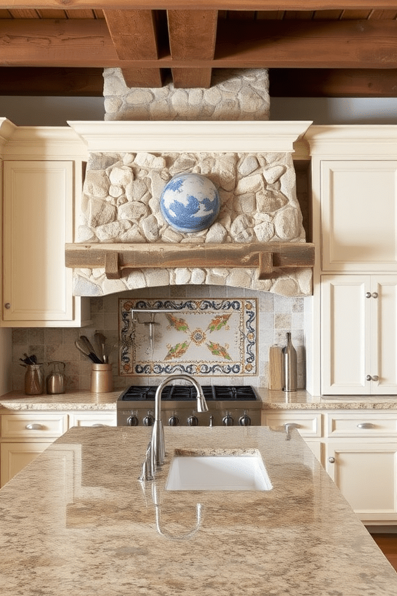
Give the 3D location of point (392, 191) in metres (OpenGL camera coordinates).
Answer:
(1.20, 0.66, -4.54)

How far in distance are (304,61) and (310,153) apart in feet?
2.30

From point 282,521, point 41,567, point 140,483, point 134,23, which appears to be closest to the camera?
point 41,567

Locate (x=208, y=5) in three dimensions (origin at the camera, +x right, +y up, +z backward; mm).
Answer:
(43, 1214, -3060)

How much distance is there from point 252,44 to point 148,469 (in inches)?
100

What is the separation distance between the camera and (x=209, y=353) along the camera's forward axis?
4976mm

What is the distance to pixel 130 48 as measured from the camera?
12.2ft

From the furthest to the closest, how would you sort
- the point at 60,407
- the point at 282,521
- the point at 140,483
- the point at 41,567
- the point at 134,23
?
the point at 60,407, the point at 134,23, the point at 140,483, the point at 282,521, the point at 41,567

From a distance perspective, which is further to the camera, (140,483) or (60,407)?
(60,407)

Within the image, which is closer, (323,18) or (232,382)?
(323,18)

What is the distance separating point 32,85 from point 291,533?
391 centimetres

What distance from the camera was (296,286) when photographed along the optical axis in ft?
14.8

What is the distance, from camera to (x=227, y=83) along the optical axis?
450 cm

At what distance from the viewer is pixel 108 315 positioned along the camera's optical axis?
500 cm

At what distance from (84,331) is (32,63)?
5.84ft

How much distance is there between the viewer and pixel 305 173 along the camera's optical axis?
16.2 ft

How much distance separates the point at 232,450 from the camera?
268 centimetres

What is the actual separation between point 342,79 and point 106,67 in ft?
5.10

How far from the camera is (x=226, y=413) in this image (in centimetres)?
420

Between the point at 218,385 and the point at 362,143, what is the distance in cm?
181

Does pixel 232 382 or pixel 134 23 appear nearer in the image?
pixel 134 23

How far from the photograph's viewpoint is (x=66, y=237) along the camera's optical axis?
15.0ft

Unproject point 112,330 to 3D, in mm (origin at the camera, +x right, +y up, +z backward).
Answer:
(-585, -222, -4993)
